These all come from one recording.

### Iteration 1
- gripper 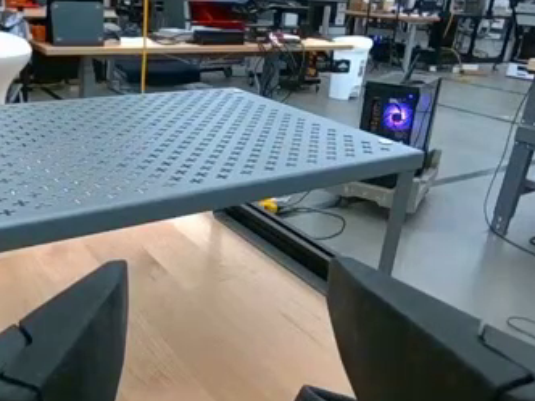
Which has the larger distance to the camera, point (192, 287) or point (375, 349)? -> Point (192, 287)
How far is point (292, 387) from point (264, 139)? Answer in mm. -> ~166 millimetres
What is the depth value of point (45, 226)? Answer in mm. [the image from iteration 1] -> ~220 millimetres

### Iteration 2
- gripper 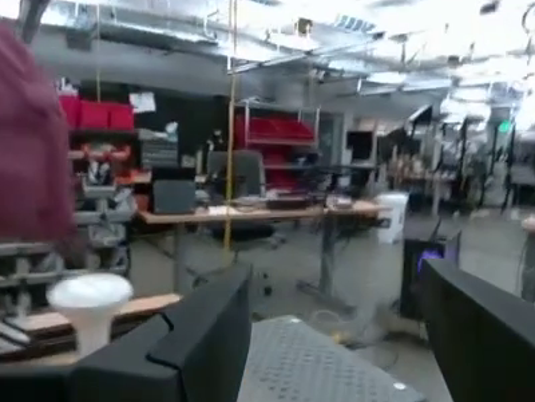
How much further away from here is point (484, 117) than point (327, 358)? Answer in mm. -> ~4315 millimetres
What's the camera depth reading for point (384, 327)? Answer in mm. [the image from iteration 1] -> ~87 millimetres
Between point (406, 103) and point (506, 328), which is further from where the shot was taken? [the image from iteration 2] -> Point (406, 103)

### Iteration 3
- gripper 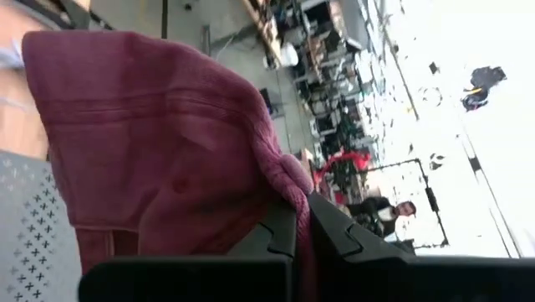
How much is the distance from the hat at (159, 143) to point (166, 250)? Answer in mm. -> ~45 millimetres
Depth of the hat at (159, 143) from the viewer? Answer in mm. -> ~118 millimetres
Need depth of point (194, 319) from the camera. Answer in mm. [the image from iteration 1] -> ~395 millimetres
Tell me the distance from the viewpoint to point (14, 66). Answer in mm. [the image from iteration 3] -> ~418 millimetres
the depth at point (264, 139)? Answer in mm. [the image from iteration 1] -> ~364 millimetres
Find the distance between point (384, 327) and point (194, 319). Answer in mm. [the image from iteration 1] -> ~325 millimetres
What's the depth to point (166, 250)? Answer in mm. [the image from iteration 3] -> ~106 millimetres
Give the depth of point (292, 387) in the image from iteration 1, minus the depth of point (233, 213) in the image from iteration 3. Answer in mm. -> 241 millimetres
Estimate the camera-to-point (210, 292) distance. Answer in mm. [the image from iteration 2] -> ~83 millimetres
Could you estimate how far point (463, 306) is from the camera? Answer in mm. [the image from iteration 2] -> ~81 millimetres
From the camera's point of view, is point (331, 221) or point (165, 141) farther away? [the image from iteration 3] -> Point (165, 141)
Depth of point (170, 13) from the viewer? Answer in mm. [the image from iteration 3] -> ~2488 millimetres
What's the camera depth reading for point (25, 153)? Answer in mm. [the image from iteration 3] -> ~413 millimetres
